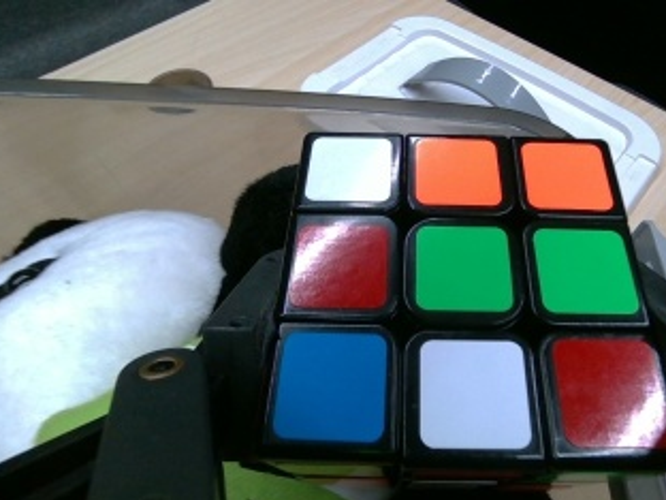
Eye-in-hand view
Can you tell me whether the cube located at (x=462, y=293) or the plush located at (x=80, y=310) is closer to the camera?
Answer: The cube is in front.
